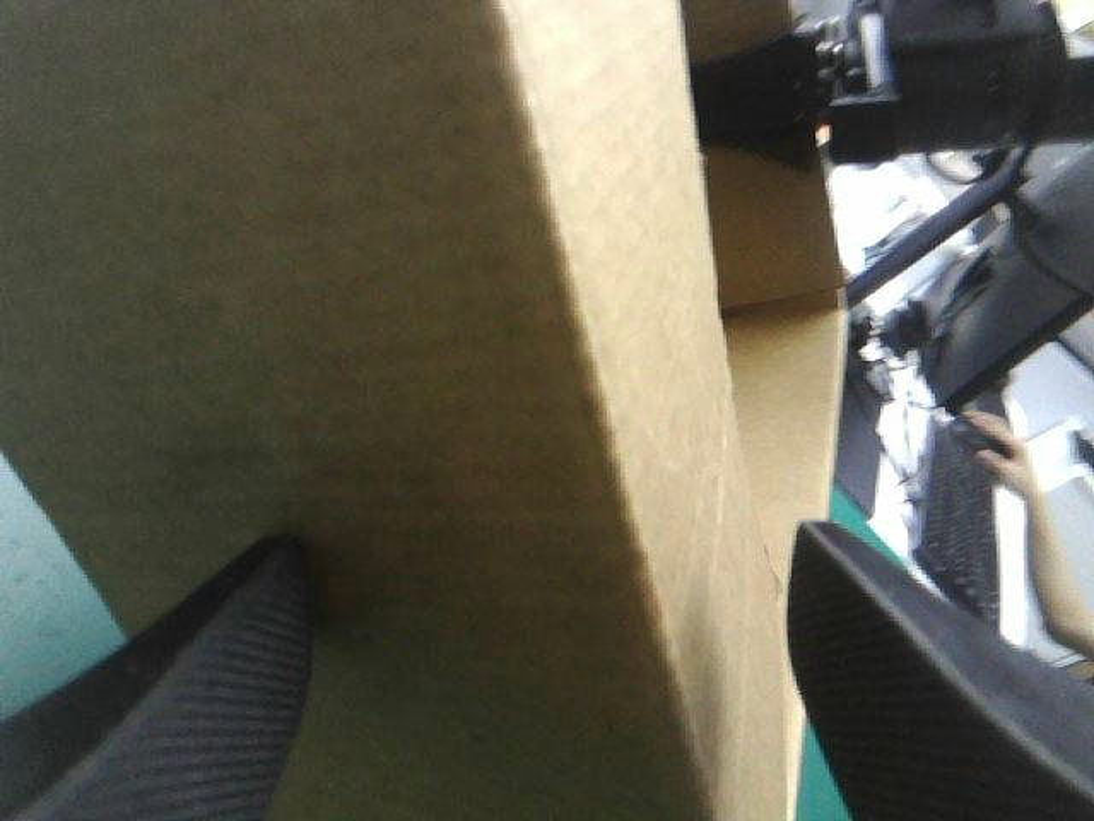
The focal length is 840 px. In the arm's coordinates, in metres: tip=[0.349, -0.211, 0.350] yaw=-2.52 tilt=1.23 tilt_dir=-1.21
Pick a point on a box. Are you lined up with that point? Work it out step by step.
Box: pixel (428, 342)
Where the gripper would land if it went straight down: (551, 590)
Error right in the image ≈ -0.035 m
Error up in the image ≈ 0.009 m
Image right, in the arm's axes = (cos(yaw), sin(yaw)) = (cos(-2.52), sin(-2.52)) = (-0.813, -0.582)
Image up, in the arm's axes = (-sin(yaw), cos(yaw)) = (0.582, -0.813)
Move = error right × image right + error up × image up = -0.035 × (-0.813, -0.582) + 0.009 × (0.582, -0.813) = (0.034, 0.013) m
Goal = tip + move = (0.349, -0.211) + (0.034, 0.013) = (0.383, -0.198) m
Distance to move = √(0.034² + 0.013²) = 0.036 m
Lined up (within 0.02 m)? 0.036 ≥ 0.02, so no
